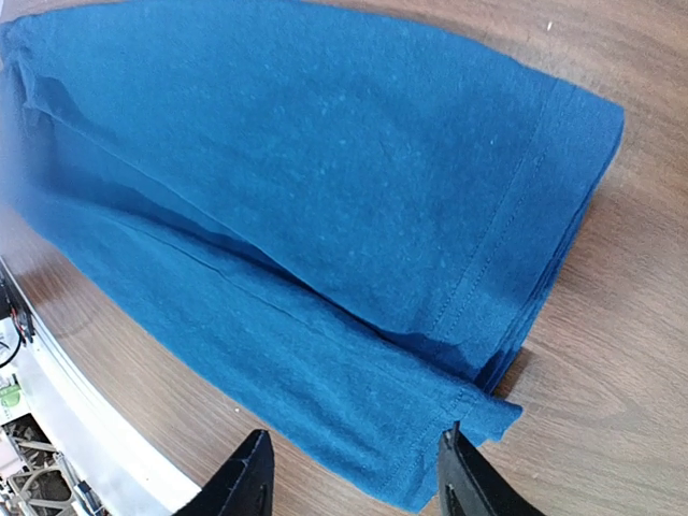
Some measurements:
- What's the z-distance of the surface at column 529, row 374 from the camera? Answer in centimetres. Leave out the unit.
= 13.5
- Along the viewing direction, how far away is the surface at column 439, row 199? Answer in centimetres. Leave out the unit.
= 13.0
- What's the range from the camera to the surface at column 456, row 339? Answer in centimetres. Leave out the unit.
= 13.7
